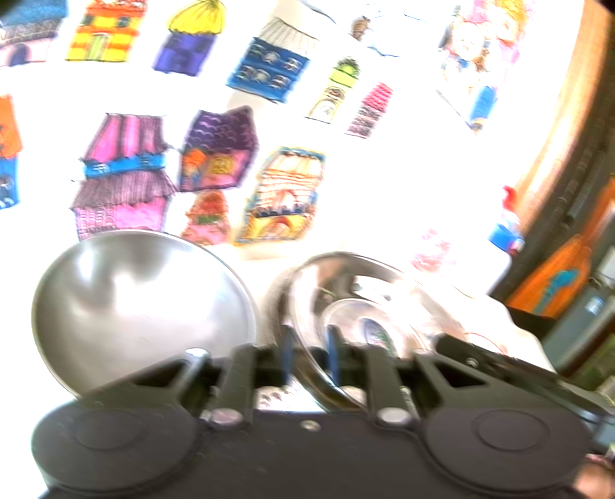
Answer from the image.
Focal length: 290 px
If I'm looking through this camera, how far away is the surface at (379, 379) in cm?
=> 7.6 centimetres
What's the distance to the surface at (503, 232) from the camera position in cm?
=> 38.3 centimetres
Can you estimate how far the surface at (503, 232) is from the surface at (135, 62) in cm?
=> 49.6 centimetres
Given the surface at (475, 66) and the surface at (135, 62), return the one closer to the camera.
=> the surface at (135, 62)
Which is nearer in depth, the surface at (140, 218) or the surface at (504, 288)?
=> the surface at (140, 218)
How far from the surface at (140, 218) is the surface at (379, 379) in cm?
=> 19.3 centimetres
